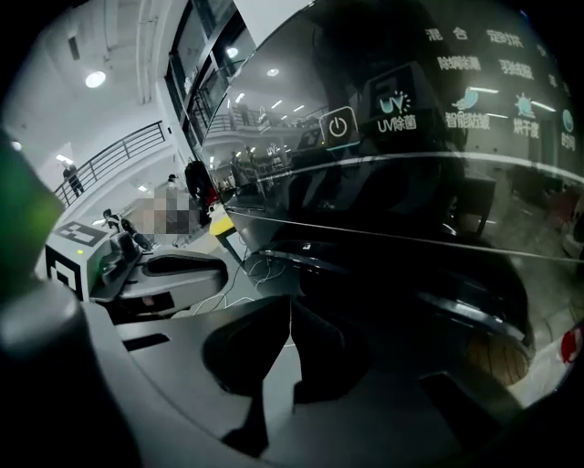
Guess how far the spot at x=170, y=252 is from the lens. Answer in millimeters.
142 mm
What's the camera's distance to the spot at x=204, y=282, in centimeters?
11 cm
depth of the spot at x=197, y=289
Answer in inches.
4 in
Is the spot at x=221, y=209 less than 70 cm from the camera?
no
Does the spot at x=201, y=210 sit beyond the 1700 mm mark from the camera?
yes
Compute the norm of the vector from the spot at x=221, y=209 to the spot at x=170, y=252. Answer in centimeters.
114 cm
